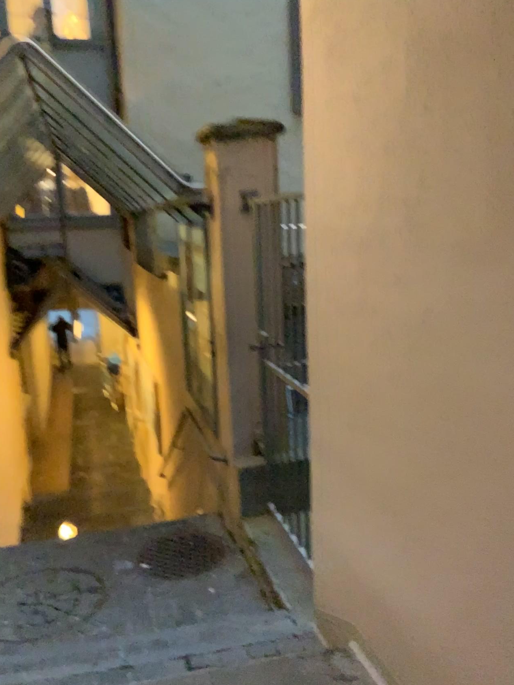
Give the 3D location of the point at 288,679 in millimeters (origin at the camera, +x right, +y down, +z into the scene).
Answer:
(91, 979, 1875)

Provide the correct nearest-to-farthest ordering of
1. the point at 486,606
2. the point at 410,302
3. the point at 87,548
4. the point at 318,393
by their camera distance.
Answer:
1. the point at 486,606
2. the point at 410,302
3. the point at 318,393
4. the point at 87,548

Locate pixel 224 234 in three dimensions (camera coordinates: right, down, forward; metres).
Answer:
(-0.18, -0.60, 3.60)

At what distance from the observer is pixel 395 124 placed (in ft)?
5.02

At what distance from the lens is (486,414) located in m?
1.22

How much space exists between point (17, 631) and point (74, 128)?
2.90 meters

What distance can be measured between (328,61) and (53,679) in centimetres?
215

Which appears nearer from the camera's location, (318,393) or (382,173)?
(382,173)

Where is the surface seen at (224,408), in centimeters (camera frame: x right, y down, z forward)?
(-18, 37, 368)

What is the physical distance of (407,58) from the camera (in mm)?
1450

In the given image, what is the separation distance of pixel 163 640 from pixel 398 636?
1.18 metres

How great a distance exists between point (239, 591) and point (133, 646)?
2.50 ft

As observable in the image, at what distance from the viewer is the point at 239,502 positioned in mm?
3663

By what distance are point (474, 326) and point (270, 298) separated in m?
2.26

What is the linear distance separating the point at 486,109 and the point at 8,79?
3.07 m

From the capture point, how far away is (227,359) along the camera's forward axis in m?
3.63

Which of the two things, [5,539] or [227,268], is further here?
[5,539]

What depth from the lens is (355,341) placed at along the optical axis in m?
1.88

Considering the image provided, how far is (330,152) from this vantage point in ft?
6.19

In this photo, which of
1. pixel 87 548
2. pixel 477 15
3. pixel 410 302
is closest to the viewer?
pixel 477 15

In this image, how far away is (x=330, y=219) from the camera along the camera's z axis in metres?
1.94

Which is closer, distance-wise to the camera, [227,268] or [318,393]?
[318,393]

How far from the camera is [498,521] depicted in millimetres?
1225
